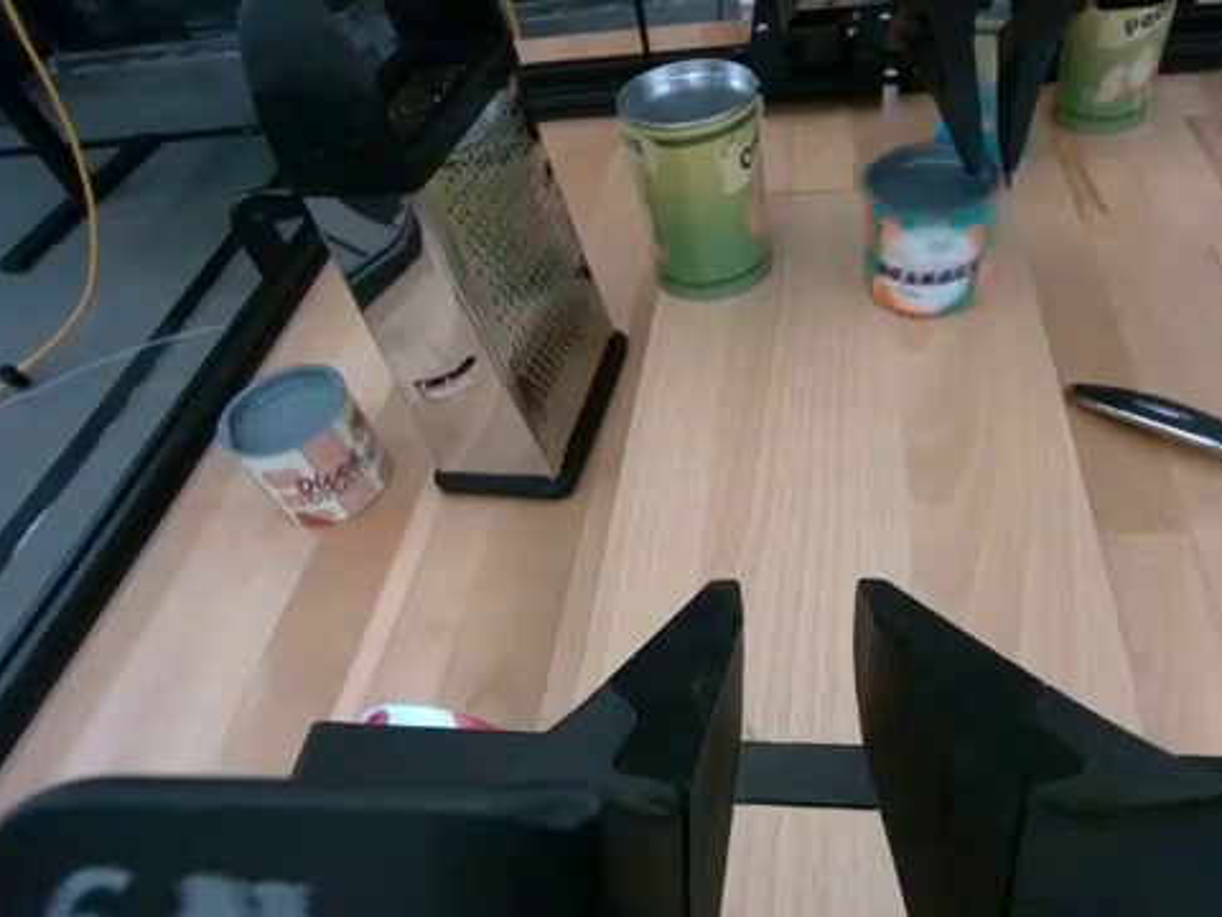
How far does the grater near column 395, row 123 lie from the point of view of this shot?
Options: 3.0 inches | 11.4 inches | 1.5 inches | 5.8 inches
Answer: 11.4 inches
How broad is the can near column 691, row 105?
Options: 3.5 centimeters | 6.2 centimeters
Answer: 6.2 centimeters
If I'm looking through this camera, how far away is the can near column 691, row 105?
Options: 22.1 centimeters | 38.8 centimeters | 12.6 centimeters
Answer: 38.8 centimeters
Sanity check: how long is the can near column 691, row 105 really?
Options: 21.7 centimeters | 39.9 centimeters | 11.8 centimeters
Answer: 11.8 centimeters
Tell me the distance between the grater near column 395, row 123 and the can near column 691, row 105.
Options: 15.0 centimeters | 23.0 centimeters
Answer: 15.0 centimeters
